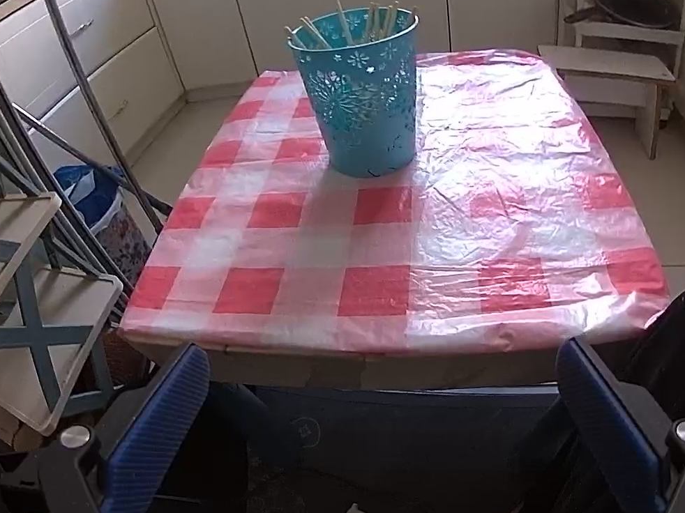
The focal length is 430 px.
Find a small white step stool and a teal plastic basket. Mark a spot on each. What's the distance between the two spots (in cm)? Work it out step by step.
Small white step stool: pixel (595, 63), depth ≈ 98.1 cm
Teal plastic basket: pixel (358, 88), depth ≈ 38.4 cm
Offset across the image ≈ 65.8 cm
Depth offset = 98.1 - 38.4 = 59.7 cm
Distance = √(offset across the image² + depth offset²) = √(65.8² + 59.7²) = 88.8 cm
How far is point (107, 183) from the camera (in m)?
0.784
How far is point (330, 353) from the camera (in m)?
0.314
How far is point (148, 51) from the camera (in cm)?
137.9
